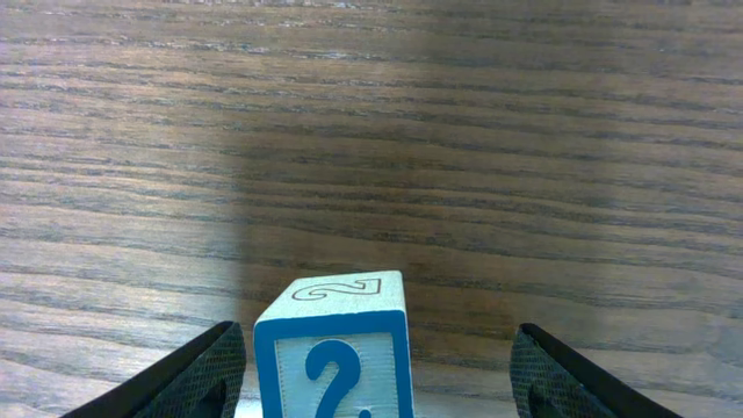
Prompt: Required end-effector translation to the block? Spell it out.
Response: One centimetre left, two centimetres up, two centimetres back.

